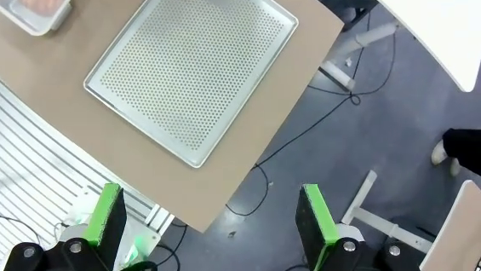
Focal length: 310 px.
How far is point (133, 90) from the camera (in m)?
0.639
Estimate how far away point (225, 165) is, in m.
0.653
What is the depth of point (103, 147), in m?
0.628
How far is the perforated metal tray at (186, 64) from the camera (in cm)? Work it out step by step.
Real size: about 30.9 cm
Edges: (135, 14), (249, 95)
Apparent size = sqrt((249 - 135)^2 + (95 - 14)^2) = 140 px
Depth = focal length * real size / apparent size = 310 * 30.9 / 140 = 68.4 cm
